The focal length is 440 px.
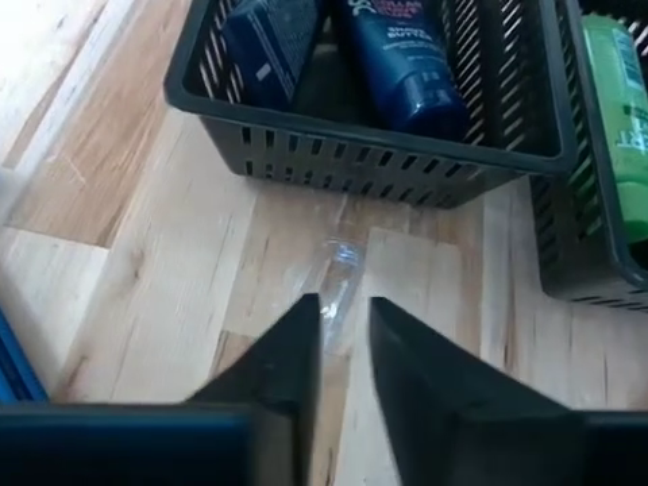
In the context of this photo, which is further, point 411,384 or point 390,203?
point 390,203

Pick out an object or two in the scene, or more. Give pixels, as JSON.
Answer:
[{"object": "small clear tube", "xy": [338, 274]}]

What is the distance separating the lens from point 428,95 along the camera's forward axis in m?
0.155

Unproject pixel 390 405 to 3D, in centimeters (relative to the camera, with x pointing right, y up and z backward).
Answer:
(1.3, -3.2, -8.6)

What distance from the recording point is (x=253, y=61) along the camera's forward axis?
15.2cm

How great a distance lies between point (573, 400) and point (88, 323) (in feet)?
0.535

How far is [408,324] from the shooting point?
88mm

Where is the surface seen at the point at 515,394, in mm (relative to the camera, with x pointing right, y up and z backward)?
(27, -21, -61)

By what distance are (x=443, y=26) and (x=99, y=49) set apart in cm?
15.5

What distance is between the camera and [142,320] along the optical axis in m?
0.139

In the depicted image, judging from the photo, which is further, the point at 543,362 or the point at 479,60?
the point at 479,60

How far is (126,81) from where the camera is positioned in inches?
6.94

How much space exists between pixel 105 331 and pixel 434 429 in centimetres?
11.1

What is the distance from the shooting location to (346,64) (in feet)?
0.634

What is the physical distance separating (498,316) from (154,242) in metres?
0.125

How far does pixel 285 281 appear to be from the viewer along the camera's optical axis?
15.2 centimetres

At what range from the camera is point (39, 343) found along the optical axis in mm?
132

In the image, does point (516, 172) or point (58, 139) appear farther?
point (58, 139)
